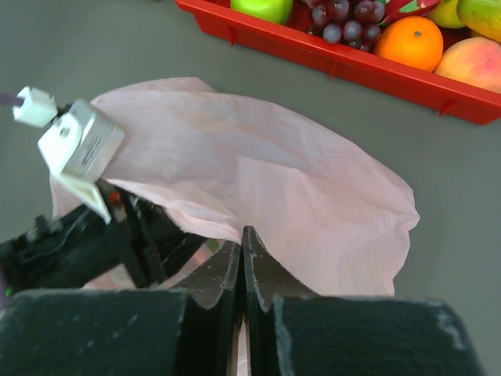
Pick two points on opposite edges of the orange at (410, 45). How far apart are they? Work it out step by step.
Real size: about 5.8 cm
Endpoints: (405, 64), (420, 16)
Size in pixels = sqrt((420 - 405)^2 + (64 - 16)^2) = 50 px
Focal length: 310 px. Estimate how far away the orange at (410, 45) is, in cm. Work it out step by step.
Distance = focal length * real size / size in pixels = 310 * 5.8 / 50 = 36.0 cm
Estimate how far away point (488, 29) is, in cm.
32.2
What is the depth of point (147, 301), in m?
0.033
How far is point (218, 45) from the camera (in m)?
0.439
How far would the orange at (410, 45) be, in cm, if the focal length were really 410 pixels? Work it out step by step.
Distance = focal length * real size / size in pixels = 410 * 5.8 / 50 = 47.6 cm
